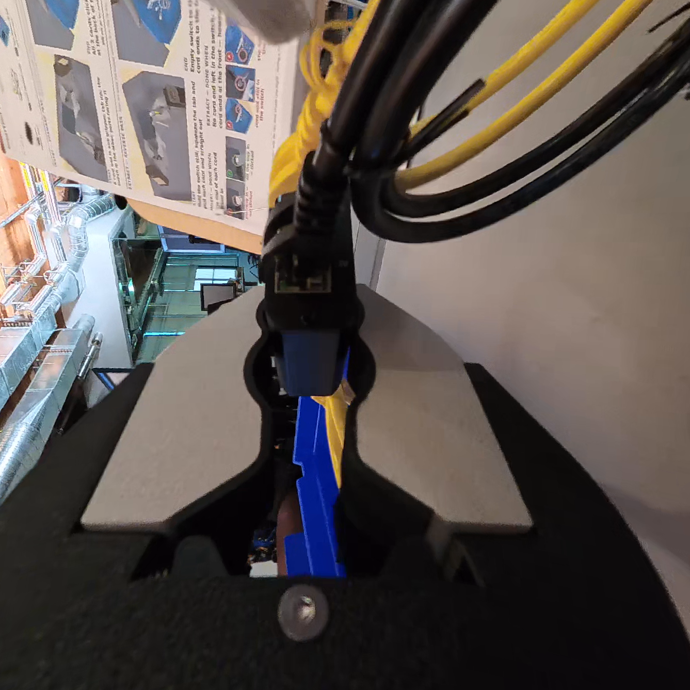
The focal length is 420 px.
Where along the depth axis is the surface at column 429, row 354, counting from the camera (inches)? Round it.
4 inches.
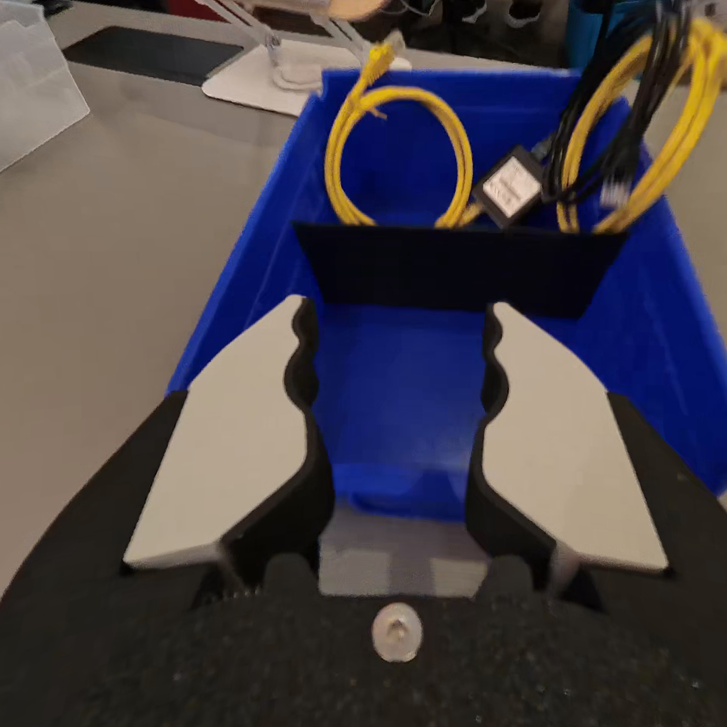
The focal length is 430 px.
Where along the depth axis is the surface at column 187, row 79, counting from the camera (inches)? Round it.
22 inches.
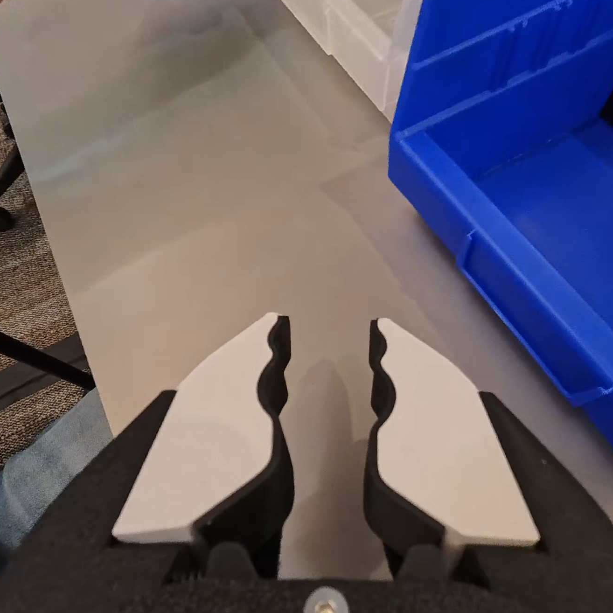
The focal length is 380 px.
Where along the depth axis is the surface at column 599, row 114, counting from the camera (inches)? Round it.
9 inches.
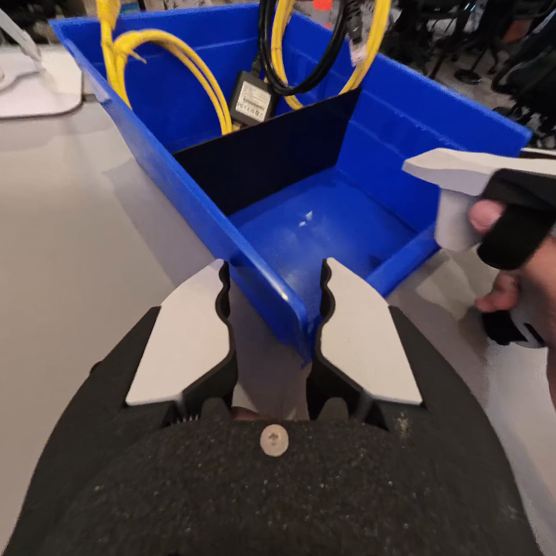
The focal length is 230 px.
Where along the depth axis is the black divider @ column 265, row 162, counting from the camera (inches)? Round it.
8 inches.
